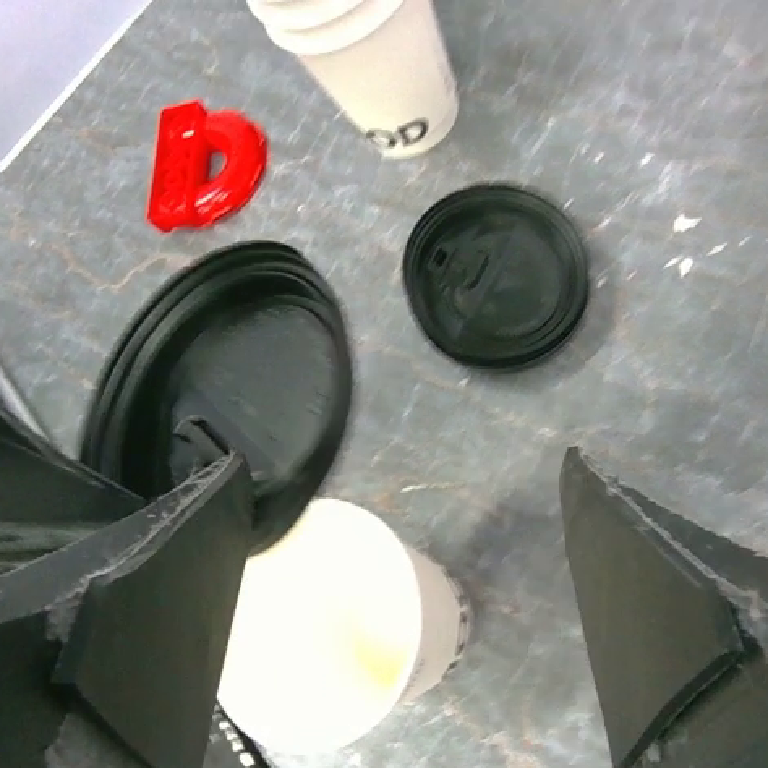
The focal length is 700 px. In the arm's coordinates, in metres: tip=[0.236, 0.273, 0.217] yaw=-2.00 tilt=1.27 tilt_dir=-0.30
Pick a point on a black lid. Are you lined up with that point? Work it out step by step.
Black lid: pixel (494, 263)
Going straight down, the gripper lands at: (569, 569)
Gap right in the image ≈ -0.021 m
Gap up in the image ≈ 0.151 m
Image right, in the arm's axes = (cos(yaw), sin(yaw)) = (cos(-2.00), sin(-2.00)) = (-0.416, -0.909)
Image up, in the arm's axes = (-sin(yaw), cos(yaw)) = (0.909, -0.416)
Move = gap right × image right + gap up × image up = -0.021 × (-0.416, -0.909) + 0.151 × (0.909, -0.416) = (0.146, -0.044) m
Target = tip + move = (0.236, 0.273) + (0.146, -0.044) = (0.382, 0.229) m
Length of the move = √(0.146² + (-0.044)²) = 0.152 m
Lined up (within 0.02 m)? 0.152 ≥ 0.02, so no
